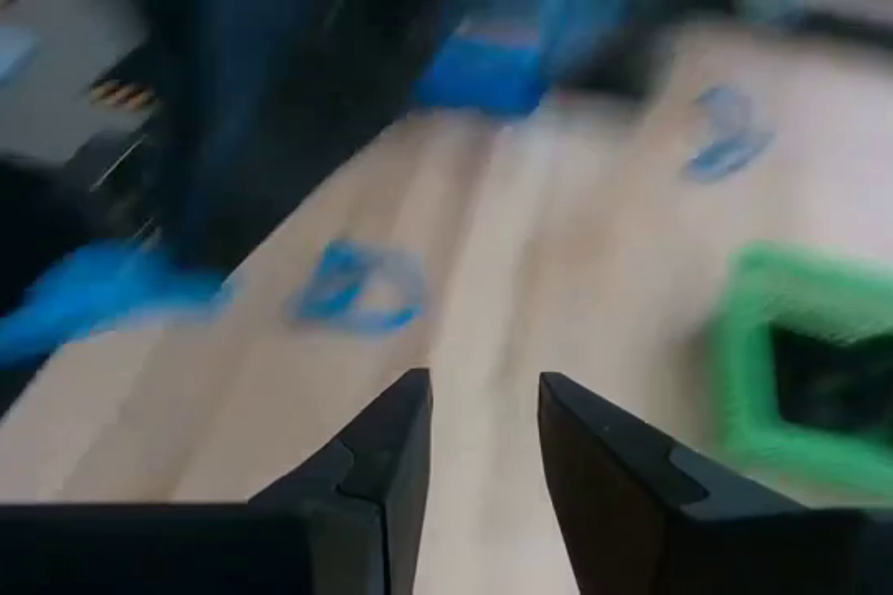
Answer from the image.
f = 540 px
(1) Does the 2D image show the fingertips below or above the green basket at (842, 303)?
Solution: below
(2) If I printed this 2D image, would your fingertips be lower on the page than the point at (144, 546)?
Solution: no
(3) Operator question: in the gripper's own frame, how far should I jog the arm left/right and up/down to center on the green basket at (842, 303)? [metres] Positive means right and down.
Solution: 0.214, 0.049
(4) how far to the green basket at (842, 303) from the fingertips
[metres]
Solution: 0.284
